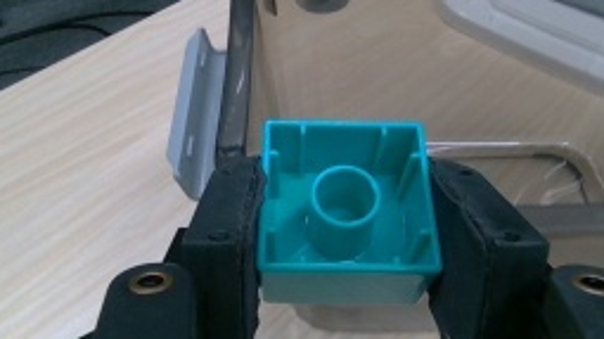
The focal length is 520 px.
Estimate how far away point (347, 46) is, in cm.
28.3
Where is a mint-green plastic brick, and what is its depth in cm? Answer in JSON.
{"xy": [344, 231], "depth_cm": 9.2}
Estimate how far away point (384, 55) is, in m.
0.290
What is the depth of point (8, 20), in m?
1.532
